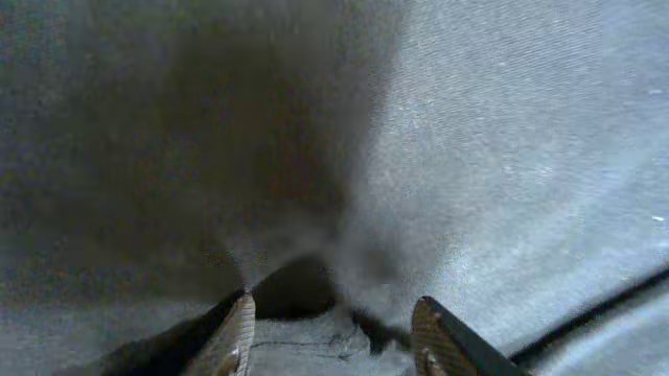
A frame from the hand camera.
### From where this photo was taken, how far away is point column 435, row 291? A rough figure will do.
12 cm.

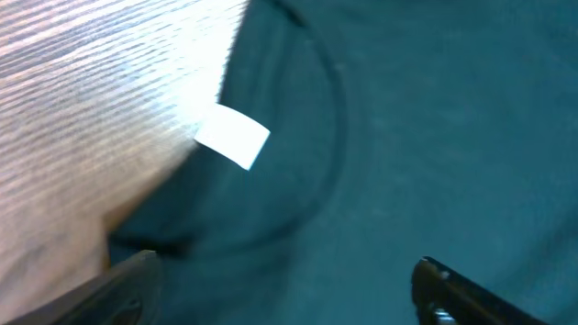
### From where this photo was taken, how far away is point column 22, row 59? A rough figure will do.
15 cm.

